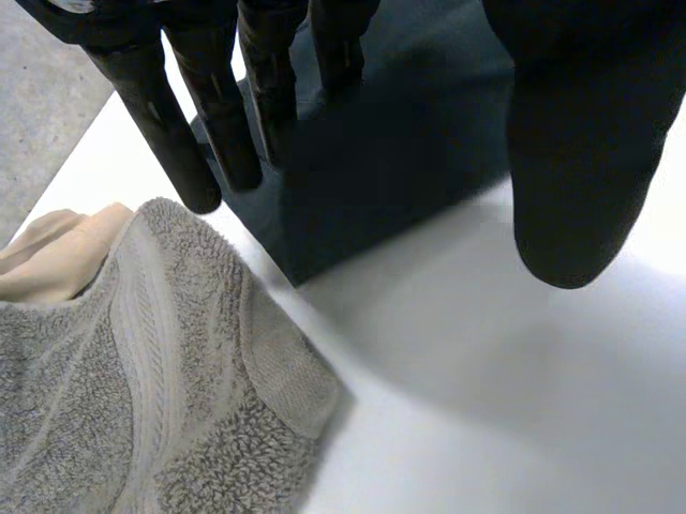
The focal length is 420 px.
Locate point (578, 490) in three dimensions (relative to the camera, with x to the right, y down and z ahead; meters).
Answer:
(0.065, 0.064, 0.116)

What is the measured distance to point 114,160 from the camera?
41.0 centimetres

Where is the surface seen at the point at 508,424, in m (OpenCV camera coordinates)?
(0.051, 0.051, 0.130)

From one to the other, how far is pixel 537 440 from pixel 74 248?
0.294m

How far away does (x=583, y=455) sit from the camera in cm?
12.0

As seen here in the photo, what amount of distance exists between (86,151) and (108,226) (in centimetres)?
27.5

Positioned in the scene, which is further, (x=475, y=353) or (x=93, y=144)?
(x=93, y=144)

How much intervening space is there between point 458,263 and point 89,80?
588 mm

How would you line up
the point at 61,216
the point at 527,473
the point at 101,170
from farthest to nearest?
the point at 101,170
the point at 61,216
the point at 527,473

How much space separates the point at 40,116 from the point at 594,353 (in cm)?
63.6

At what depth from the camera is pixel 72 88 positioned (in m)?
0.535

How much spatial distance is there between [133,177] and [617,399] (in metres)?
0.366

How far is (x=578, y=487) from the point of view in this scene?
0.116 metres

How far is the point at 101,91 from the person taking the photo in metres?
0.558

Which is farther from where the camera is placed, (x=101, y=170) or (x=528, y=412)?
(x=101, y=170)

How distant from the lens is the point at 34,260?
27.5 centimetres

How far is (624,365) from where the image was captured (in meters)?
0.128

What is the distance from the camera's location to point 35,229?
1.065ft

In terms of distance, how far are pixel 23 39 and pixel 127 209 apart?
1.203 ft

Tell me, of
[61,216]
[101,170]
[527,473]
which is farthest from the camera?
[101,170]

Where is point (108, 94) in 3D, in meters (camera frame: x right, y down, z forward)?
(-0.318, -0.225, 0.564)

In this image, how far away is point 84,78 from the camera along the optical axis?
1.777 feet

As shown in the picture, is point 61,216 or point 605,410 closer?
point 605,410
